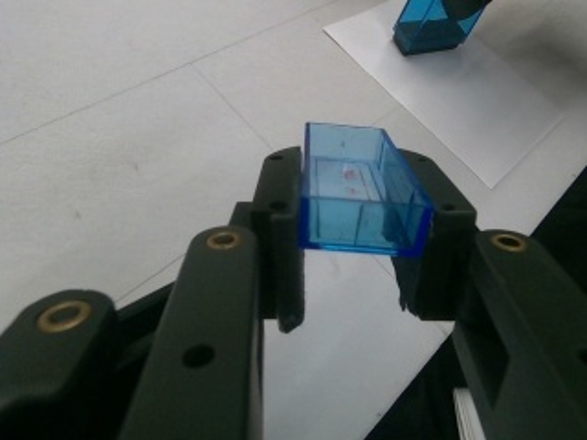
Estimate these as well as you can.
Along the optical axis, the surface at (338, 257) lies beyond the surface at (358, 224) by 108 mm.
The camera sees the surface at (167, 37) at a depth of 234 mm.
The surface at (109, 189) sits 186 mm from the camera.
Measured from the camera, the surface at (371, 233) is 86 mm away.
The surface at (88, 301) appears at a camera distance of 63 mm.
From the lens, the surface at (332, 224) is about 85 mm away.
